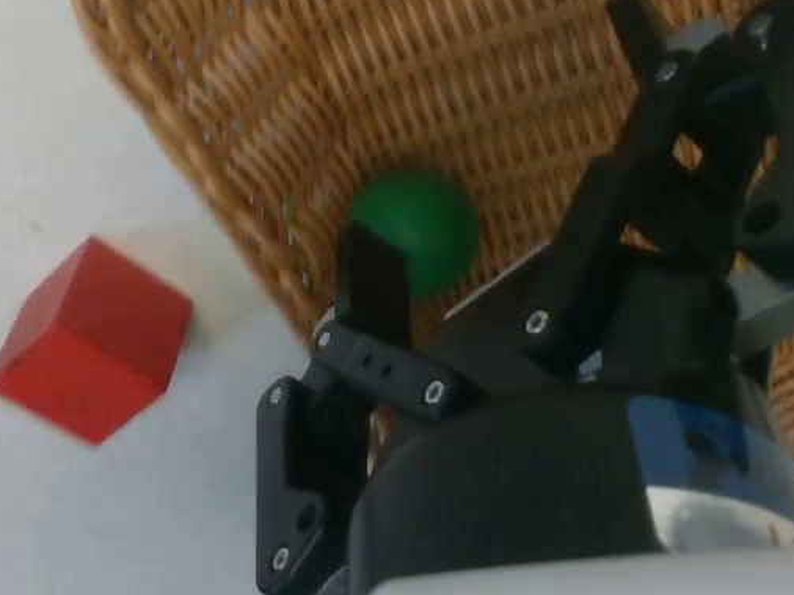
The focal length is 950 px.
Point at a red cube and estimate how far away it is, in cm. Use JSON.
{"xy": [88, 339], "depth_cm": 33.8}
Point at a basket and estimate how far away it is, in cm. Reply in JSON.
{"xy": [269, 74], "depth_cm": 28.8}
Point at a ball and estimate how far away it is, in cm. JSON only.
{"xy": [419, 226], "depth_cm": 28.9}
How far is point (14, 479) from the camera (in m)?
0.473
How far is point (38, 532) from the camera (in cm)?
50.2
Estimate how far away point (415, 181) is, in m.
0.295
